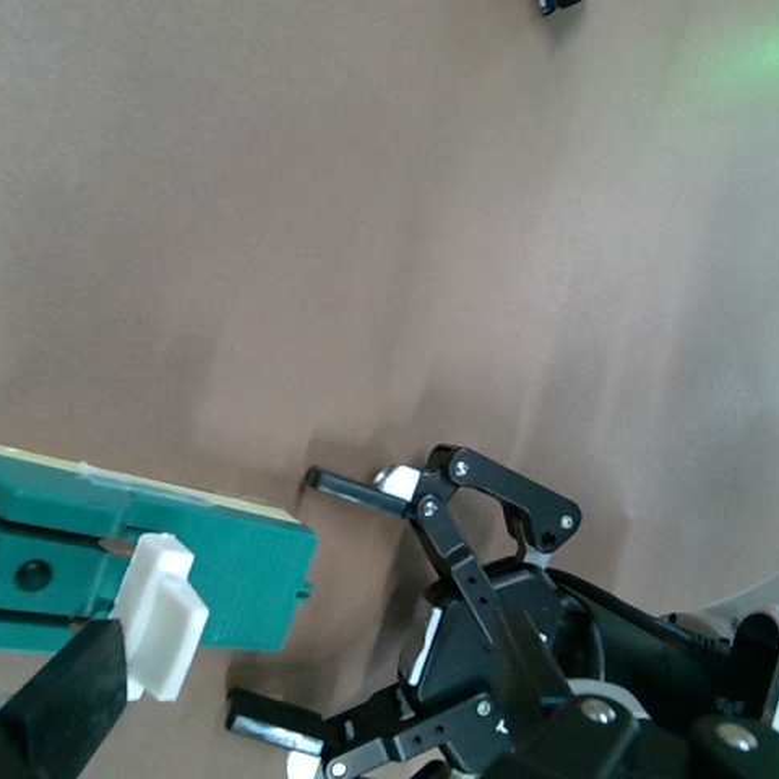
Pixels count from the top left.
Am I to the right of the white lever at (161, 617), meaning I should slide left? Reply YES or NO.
YES

